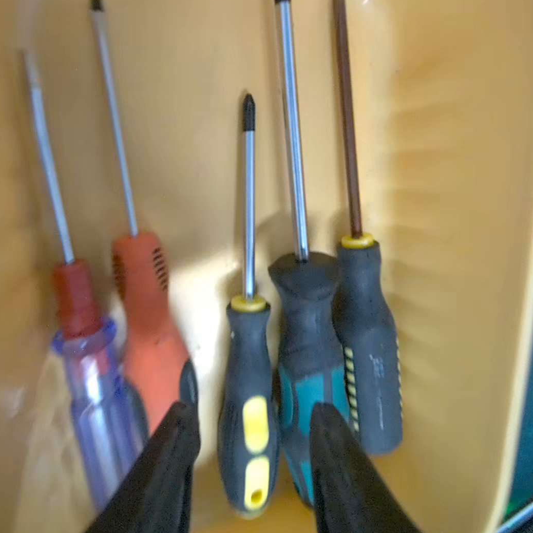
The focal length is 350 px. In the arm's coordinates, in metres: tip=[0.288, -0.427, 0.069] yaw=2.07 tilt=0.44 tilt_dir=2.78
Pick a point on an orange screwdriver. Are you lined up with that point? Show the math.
Orange screwdriver: at (158, 368)
Going straight down, the gripper lands at: (211, 335)
Offset right in the image ≈ -0.022 m
Offset up in the image ≈ -0.003 m
Image right, in the arm's axes = (cos(yaw), sin(yaw)) = (cos(2.07), sin(2.07)) = (-0.479, 0.878)
Image up, in the arm's axes = (-sin(yaw), cos(yaw)) = (-0.878, -0.479)
Move = offset right × image right + offset up × image up = -0.022 × (-0.479, 0.878) + (-0.003) × (-0.878, -0.479) = (0.013, -0.018) m
Goal = tip + move = (0.288, -0.427) + (0.013, -0.018) = (0.301, -0.445) m
Length of the move = √(0.013² + (-0.018)²) = 0.022 m
Lined up (within 0.02 m)? 0.022 ≥ 0.02, so no
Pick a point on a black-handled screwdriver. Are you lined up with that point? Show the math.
Black-handled screwdriver: at (363, 317)
Going straight down, the gripper lands at: (211, 335)
Offset right in the image ≈ 0.062 m
Offset up in the image ≈ 0.006 m
Image right, in the arm's axes = (cos(yaw), sin(yaw)) = (cos(2.07), sin(2.07)) = (-0.479, 0.878)
Image up, in the arm's axes = (-sin(yaw), cos(yaw)) = (-0.878, -0.479)
Move = offset right × image right + offset up × image up = 0.062 × (-0.479, 0.878) + 0.006 × (-0.878, -0.479) = (-0.035, 0.052) m
Goal = tip + move = (0.288, -0.427) + (-0.035, 0.052) = (0.253, -0.375) m
Length of the move = √((-0.035)² + 0.052²) = 0.063 m
Lined up (within 0.02 m)? 0.063 ≥ 0.02, so no
